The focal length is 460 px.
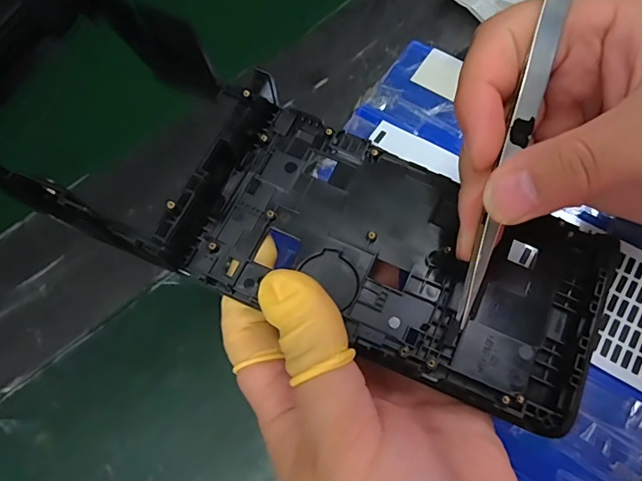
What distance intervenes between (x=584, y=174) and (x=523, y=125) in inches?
0.94

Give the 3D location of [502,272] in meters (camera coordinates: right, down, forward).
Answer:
(0.067, 0.012, 0.162)

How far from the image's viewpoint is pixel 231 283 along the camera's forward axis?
0.538 feet

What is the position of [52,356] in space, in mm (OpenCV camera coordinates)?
(-125, 56, 236)

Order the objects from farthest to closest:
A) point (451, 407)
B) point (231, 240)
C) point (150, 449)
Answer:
point (150, 449), point (231, 240), point (451, 407)

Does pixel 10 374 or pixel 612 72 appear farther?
pixel 10 374

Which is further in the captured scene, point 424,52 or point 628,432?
point 424,52

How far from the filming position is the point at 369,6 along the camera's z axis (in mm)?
305

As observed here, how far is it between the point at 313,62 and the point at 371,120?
2.46 inches

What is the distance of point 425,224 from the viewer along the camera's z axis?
0.169 metres

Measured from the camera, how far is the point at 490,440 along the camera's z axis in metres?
0.141

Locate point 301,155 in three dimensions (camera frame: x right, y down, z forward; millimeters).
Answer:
(-6, -32, 181)

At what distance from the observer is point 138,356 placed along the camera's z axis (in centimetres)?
23.2

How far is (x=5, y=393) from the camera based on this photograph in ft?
0.760

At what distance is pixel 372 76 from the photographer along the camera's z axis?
28.4 centimetres

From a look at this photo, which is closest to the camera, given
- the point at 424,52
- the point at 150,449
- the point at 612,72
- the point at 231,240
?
the point at 612,72

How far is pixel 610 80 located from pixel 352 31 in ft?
0.659

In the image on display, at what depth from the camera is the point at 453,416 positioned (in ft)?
0.483

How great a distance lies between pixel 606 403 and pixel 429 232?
0.120 m

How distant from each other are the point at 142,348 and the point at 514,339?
173 millimetres

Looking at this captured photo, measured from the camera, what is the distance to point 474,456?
13.7 centimetres

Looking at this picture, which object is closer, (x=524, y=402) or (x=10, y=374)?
(x=524, y=402)

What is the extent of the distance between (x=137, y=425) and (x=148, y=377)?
2.1 centimetres
